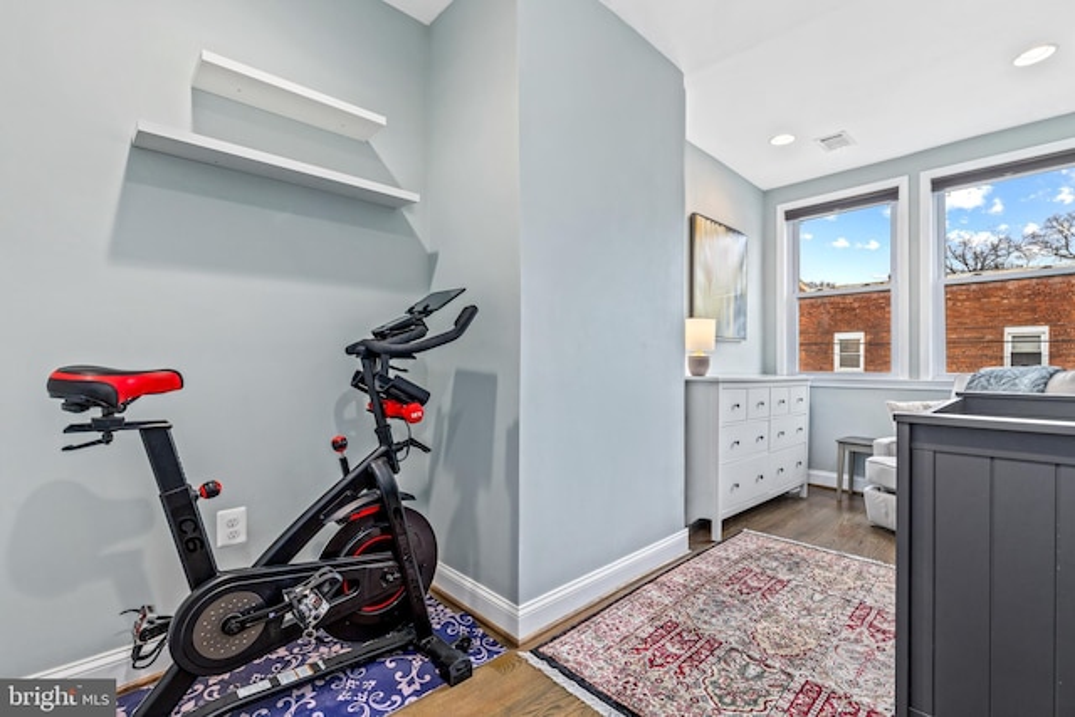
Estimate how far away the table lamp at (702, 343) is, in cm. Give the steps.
Opposite edges: (700, 317), (700, 376)
Real size ≈ 38.7 cm
Size in pixels = 376 - 317 = 59 px
Focal length ≈ 500 px
Depth = focal length * real size / size in pixels = 500 * 38.7 / 59 = 328.0 cm
